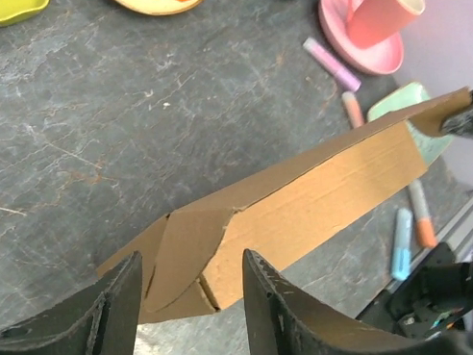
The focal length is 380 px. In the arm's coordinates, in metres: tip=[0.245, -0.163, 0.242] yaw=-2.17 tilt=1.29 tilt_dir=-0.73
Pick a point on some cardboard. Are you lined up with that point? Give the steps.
Cardboard: at (283, 211)
Spot straight below the gripper: (88, 315)
Gap right in the image ~ 0.082 m
Gap up in the image ~ 0.049 m
Image right, in the arm's axes = (cos(yaw), sin(yaw)) = (cos(-2.17), sin(-2.17)) = (-0.564, -0.826)
Image up, in the arm's axes = (-sin(yaw), cos(yaw)) = (0.826, -0.564)
Move = gap right * image right + gap up * image up = 0.082 * (-0.564, -0.826) + 0.049 * (0.826, -0.564) = (-0.006, -0.095) m
Goal = tip + move = (0.245, -0.163) + (-0.006, -0.095) = (0.239, -0.258) m
Distance to move = sqrt((-0.006)**2 + (-0.095)**2) = 0.095 m
Lined up (within 0.02 m)? 0.095 >= 0.02, so no
